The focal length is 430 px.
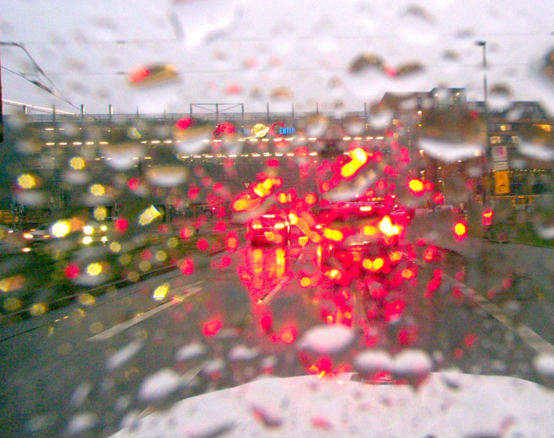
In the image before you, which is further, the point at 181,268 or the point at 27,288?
the point at 181,268

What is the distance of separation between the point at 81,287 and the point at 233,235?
21010mm

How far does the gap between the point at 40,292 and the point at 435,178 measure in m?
13.1

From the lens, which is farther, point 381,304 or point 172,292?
point 381,304

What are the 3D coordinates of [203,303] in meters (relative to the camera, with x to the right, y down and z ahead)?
(-1.14, 1.43, 7.92)

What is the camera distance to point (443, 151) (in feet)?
52.7

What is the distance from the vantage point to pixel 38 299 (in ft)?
29.0

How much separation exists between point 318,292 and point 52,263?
37.0 feet

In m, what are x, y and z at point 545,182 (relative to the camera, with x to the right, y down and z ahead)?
(10.23, -1.36, 14.49)

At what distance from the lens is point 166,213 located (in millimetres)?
79675

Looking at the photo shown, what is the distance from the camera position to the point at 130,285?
418 inches

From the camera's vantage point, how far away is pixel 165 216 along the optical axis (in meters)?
79.7

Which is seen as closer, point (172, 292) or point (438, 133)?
point (172, 292)

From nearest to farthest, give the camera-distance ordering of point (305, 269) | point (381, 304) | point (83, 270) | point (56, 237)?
point (381, 304), point (305, 269), point (83, 270), point (56, 237)

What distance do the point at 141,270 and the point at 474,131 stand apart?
40.9 ft

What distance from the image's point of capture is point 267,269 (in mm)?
23177

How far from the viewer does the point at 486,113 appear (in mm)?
15189

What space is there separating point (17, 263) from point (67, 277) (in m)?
6.84

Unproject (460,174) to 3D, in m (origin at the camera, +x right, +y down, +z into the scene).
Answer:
(7.36, -1.77, 15.93)

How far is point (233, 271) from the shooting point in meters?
12.3

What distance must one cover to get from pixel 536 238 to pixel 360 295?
10209 millimetres

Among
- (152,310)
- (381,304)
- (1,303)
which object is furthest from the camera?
(381,304)

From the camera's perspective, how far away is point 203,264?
14.6m
